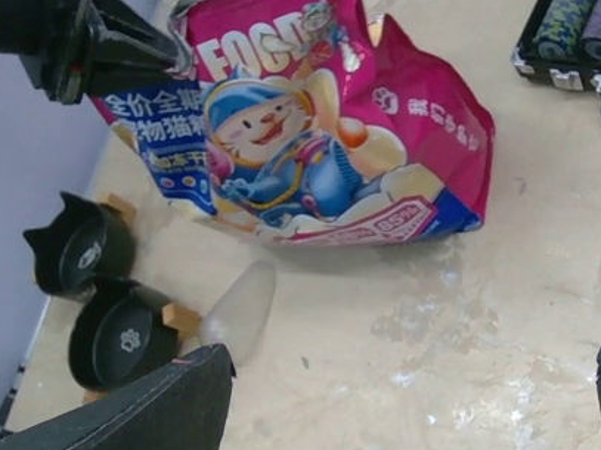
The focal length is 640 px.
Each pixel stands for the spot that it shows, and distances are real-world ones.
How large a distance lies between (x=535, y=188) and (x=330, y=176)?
196 mm

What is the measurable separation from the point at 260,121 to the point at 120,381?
373 mm

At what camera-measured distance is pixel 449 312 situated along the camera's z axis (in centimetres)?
56.8

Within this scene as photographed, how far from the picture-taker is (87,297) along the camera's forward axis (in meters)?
0.82

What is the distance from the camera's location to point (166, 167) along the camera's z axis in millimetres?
585

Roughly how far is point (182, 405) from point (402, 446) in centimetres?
46.5

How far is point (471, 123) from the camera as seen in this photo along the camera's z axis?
0.53 metres

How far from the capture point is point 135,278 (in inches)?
32.77

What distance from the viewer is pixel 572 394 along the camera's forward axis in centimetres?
47.5

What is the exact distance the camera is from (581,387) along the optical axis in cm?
47.4

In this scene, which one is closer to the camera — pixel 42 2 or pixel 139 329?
pixel 42 2

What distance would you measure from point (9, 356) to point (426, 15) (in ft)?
2.27

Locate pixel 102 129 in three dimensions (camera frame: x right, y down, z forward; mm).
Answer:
(-275, -134, 991)

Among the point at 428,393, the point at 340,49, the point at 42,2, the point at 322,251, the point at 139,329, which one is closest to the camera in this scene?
the point at 42,2

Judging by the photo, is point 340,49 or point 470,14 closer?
point 340,49

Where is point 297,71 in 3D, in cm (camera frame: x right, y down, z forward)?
(0.0, -10.8, 47.2)

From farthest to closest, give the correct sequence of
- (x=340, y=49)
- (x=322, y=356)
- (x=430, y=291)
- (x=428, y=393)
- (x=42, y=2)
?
(x=322, y=356) → (x=430, y=291) → (x=428, y=393) → (x=340, y=49) → (x=42, y=2)

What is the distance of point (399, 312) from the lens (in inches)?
23.51

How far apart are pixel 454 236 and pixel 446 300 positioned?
0.06 meters

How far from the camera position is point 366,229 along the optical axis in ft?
1.82

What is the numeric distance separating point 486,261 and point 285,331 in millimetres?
222

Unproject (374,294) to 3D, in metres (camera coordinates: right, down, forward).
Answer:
(0.073, 0.068, 0.622)

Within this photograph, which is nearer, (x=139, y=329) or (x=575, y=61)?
(x=575, y=61)
